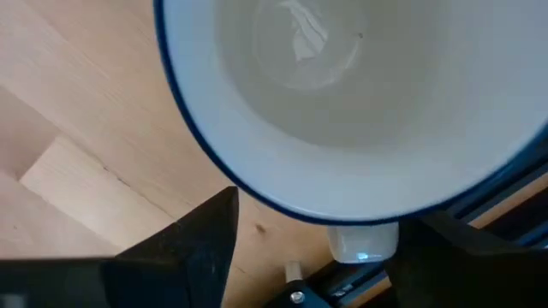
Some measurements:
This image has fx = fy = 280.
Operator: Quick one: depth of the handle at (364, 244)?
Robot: 2.9 in.
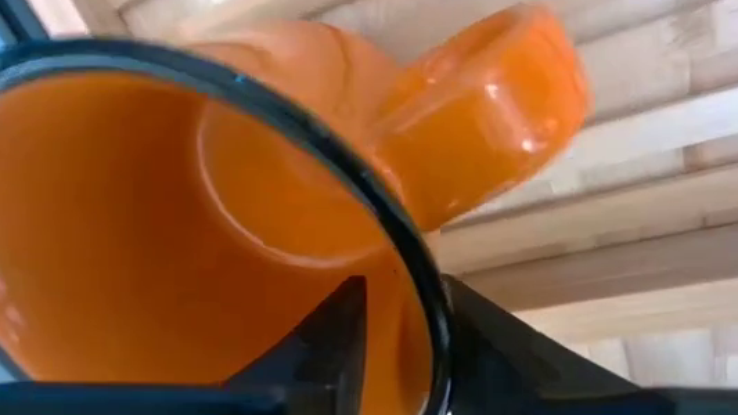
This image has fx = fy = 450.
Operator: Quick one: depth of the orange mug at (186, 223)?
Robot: 4.9 in.
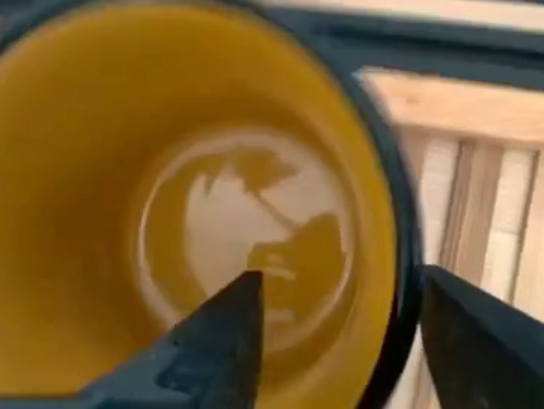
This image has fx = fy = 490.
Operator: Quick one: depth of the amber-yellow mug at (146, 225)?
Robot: 6.7 in.
